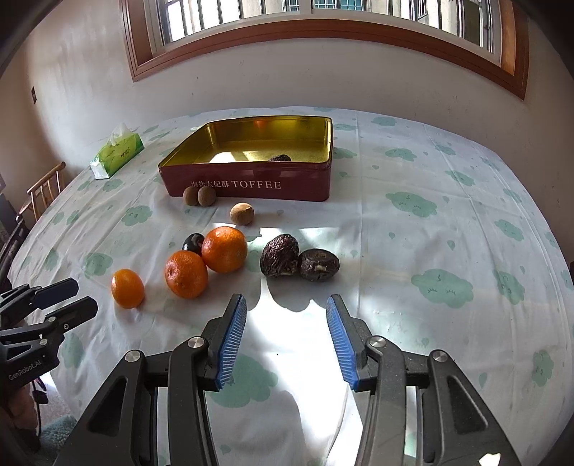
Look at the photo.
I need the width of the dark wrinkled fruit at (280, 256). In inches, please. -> Roughly 1.2 in.
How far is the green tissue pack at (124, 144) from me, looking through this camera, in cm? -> Its depth is about 39.6 cm.
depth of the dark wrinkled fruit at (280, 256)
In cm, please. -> The depth is 17.1 cm.
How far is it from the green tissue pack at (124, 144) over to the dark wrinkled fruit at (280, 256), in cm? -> Estimated: 51.8 cm.
